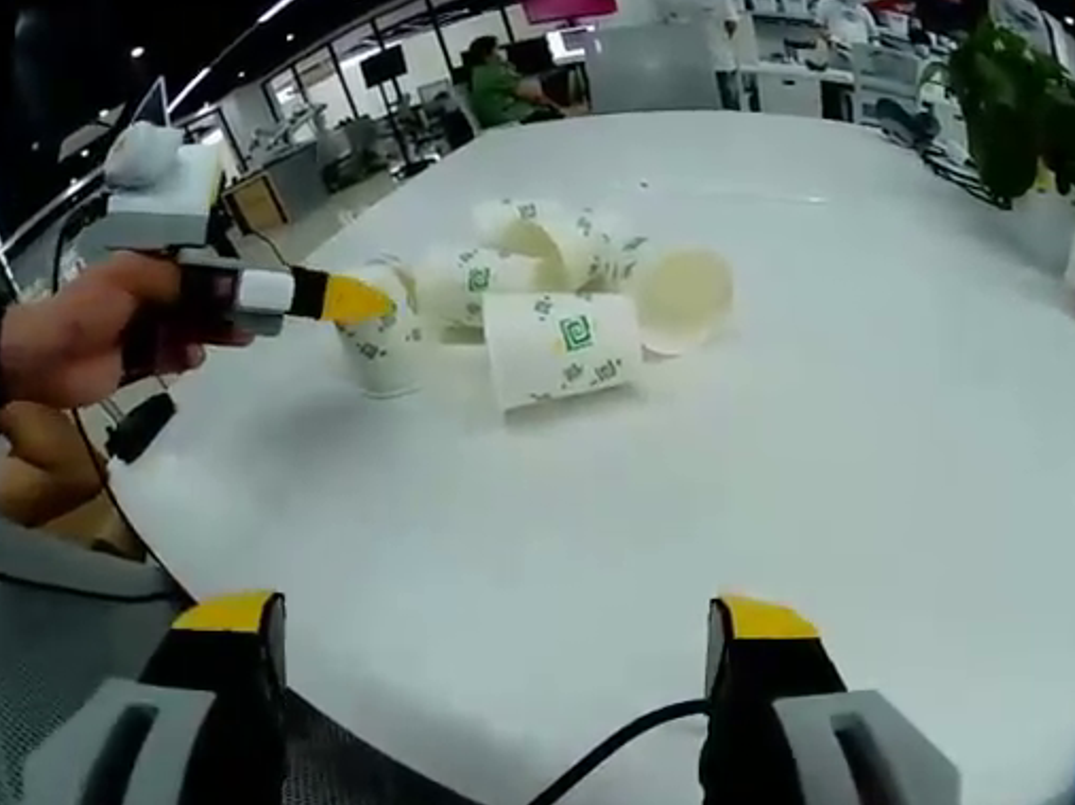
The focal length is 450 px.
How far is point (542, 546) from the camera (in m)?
0.205
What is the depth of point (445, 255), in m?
0.324
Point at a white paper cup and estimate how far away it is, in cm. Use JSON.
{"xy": [559, 345], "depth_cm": 23.3}
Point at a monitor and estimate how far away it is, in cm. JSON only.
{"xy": [540, 1], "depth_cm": 194.6}
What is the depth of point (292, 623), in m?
0.200
